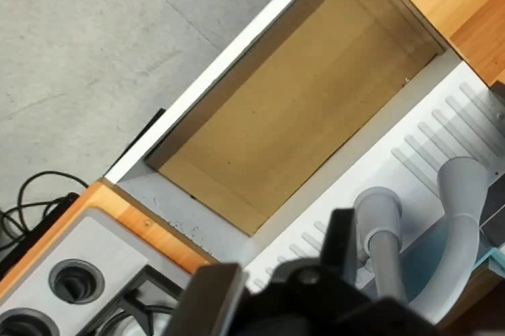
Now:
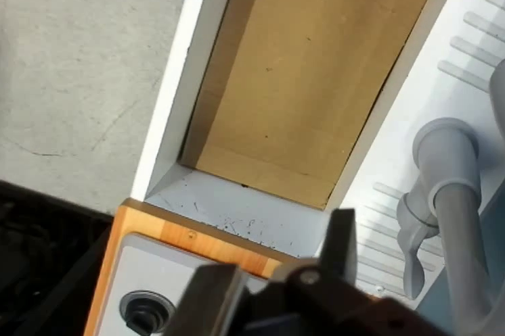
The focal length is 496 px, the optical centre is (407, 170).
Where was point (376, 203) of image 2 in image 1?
[312, 237]
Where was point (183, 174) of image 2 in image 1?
[146, 172]
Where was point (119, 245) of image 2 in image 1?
[78, 215]
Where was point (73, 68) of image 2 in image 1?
[11, 43]
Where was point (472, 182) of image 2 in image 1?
[397, 234]
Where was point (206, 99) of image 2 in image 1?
[193, 119]
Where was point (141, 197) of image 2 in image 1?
[114, 179]
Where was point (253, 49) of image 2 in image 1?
[248, 94]
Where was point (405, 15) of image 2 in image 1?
[369, 107]
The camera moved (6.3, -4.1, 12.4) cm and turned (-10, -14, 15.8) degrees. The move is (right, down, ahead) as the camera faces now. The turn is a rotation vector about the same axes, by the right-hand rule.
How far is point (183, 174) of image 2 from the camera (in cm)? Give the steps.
Same point in image 1: (146, 172)
Lens distortion: small
Corrected for the turn = (146, 172) rotated by (10, 14, -15.8) degrees = (282, 139)
Parallax in x = 282 − 183 = 99 px
Pixels from centre = 282 − 407 = -125 px
Depth = (focal length × move right − pixels from centre × move ahead) / parallax = (496 × 6.3 − (-125) × 12.4) / 99 = (3124.8 − (-1550)) / 99 = 4674.8 / 99 = 47.2 cm
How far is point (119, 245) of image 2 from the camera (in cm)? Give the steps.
Same point in image 1: (78, 215)
Lens distortion: small
Corrected for the turn = (78, 215) rotated by (10, 14, -15.8) degrees = (242, 190)
Parallax in x = 242 − 119 = 123 px
Pixels from centre = 242 − 407 = -165 px
Depth = (focal length × move right − pixels from centre × move ahead) / parallax = (496 × 6.3 − (-165) × 12.4) / 123 = (3124.8 − (-2046)) / 123 = 5170.8 / 123 = 42.0 cm
